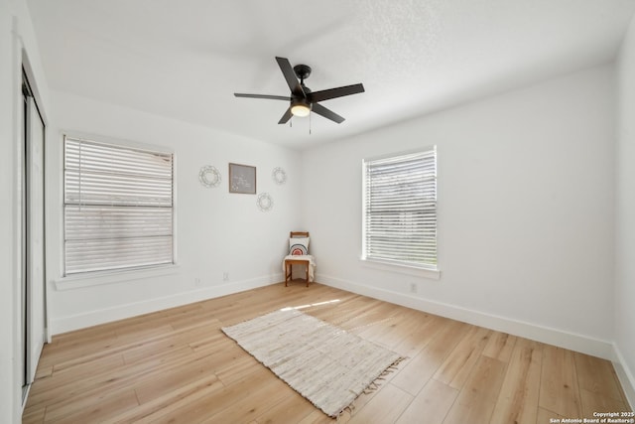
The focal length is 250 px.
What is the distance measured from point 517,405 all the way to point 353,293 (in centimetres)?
262

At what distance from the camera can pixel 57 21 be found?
1.82 m

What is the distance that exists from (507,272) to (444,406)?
1.75 metres

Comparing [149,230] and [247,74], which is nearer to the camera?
[247,74]

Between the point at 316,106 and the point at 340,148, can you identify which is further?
the point at 340,148

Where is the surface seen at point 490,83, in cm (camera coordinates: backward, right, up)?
(-263, 180, 133)

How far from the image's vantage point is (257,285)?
15.0 ft

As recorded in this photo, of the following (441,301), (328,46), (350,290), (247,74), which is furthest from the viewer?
(350,290)

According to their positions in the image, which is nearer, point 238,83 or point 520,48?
point 520,48

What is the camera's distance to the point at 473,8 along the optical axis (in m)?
1.71

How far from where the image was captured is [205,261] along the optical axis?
155 inches

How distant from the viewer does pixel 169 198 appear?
11.9 feet

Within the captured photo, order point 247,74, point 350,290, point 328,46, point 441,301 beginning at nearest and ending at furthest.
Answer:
point 328,46 < point 247,74 < point 441,301 < point 350,290

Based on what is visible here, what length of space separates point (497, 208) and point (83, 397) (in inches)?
163

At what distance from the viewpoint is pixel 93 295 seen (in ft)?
9.86

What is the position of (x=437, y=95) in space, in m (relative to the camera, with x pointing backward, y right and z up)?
(-2.90, 1.37, 1.33)

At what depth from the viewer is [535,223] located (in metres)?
2.63

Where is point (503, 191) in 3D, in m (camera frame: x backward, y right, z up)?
(-2.83, 2.08, 0.23)

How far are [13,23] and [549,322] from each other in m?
4.64

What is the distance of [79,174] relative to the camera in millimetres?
2996

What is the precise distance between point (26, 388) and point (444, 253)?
163 inches

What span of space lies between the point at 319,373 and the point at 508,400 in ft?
4.49

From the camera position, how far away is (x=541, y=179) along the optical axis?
102 inches
